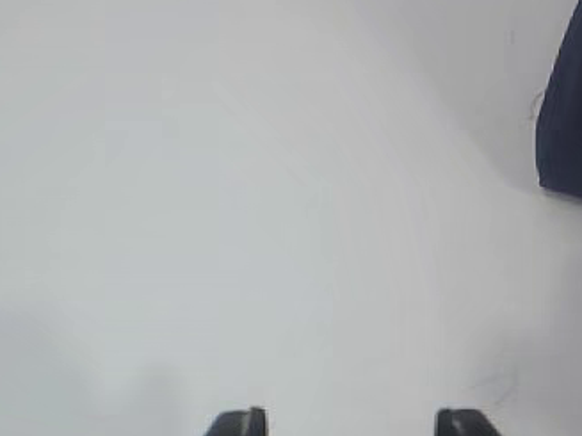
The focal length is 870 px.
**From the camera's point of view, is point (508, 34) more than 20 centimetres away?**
Yes.

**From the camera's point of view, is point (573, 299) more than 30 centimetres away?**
Yes.

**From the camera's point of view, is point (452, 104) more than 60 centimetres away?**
No.

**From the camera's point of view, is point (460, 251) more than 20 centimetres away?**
Yes.

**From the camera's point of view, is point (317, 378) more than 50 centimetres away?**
No.

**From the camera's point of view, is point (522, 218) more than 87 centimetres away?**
No.

